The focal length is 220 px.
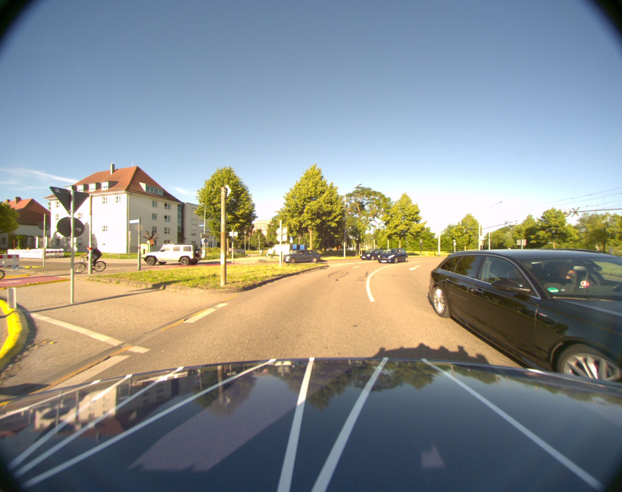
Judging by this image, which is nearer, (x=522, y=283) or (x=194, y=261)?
(x=522, y=283)

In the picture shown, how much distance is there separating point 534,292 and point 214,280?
1035 cm

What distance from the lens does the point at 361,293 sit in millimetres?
8413

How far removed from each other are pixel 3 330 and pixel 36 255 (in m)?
38.8

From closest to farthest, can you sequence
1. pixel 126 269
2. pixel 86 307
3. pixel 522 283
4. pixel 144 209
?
1. pixel 522 283
2. pixel 86 307
3. pixel 126 269
4. pixel 144 209

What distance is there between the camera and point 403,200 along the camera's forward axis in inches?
1551

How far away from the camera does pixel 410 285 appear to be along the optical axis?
32.4ft

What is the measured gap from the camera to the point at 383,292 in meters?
8.39

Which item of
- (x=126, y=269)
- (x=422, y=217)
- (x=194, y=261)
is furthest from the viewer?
(x=422, y=217)

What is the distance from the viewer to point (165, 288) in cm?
828

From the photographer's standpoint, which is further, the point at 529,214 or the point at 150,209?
the point at 529,214

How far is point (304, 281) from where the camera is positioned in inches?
435

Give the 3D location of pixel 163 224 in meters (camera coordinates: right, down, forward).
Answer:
(-32.17, -5.26, 47.15)

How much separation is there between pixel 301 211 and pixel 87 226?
156 ft

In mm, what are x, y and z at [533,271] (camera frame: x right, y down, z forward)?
(3383, 344, 3342)

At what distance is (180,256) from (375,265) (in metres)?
18.1

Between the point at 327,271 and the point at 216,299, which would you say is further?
the point at 327,271

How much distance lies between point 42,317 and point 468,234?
2421 inches

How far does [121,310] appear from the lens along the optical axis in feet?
19.7

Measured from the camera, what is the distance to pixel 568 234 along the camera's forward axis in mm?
39637

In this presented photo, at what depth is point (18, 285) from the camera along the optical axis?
9.82 metres

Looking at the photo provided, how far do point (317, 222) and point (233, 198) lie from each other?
35.3 ft

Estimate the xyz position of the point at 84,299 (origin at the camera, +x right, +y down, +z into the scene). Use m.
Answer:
(-7.53, 1.69, 7.21)
